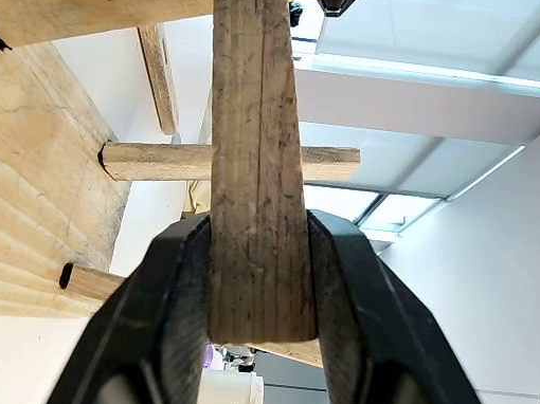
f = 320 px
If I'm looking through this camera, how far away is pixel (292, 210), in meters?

around 0.093 m

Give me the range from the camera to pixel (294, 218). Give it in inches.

around 3.6 in

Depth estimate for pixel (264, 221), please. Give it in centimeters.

around 9.2 cm

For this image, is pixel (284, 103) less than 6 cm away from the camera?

no

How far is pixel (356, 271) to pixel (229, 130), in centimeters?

around 6.0 cm

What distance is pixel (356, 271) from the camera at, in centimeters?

around 6.4 cm

